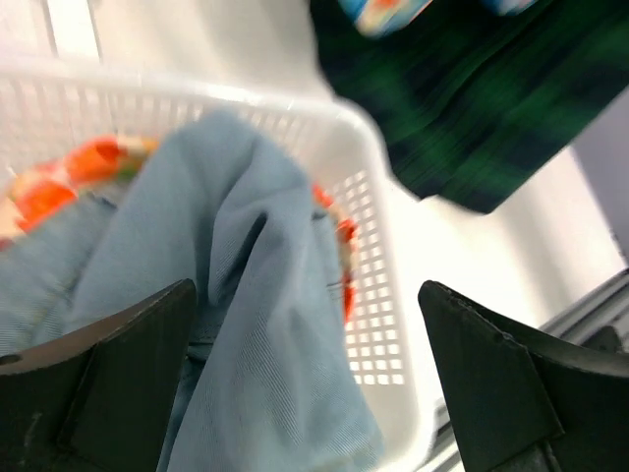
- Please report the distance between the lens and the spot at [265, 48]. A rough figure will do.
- 413 mm.
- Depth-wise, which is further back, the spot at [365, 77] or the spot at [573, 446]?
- The spot at [365, 77].
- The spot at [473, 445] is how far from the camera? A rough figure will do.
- 101 mm.
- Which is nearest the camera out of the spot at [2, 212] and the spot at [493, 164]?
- The spot at [2, 212].
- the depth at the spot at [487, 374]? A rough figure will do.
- 92 mm.
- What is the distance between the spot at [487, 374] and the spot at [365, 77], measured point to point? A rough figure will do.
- 401 mm.
